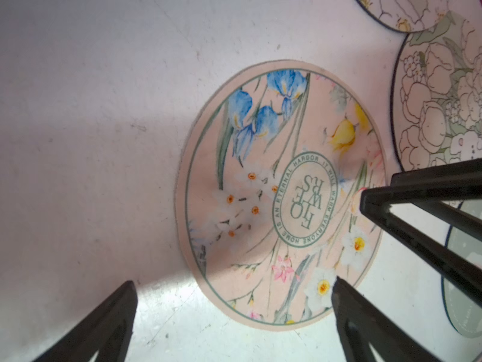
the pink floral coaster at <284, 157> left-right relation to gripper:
right
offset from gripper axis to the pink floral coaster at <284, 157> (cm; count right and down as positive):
[4, -4]
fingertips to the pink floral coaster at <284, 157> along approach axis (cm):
7
